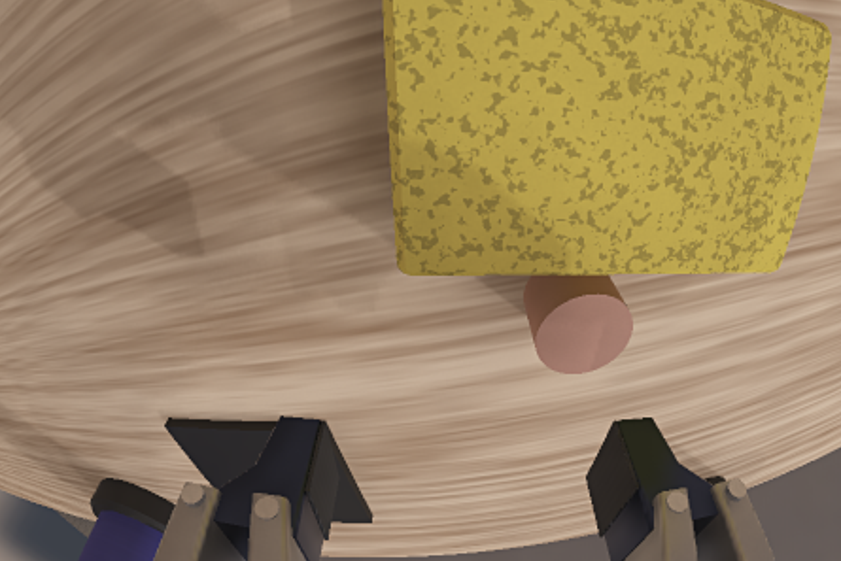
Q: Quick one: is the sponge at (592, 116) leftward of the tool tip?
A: no
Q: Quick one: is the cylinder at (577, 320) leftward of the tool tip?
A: no
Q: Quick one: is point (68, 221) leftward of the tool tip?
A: yes
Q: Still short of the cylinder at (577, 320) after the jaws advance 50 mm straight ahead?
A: no
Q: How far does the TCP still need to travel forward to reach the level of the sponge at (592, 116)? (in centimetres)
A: About 1.9 cm.
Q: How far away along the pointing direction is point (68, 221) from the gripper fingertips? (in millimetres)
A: About 49 mm, forward only.
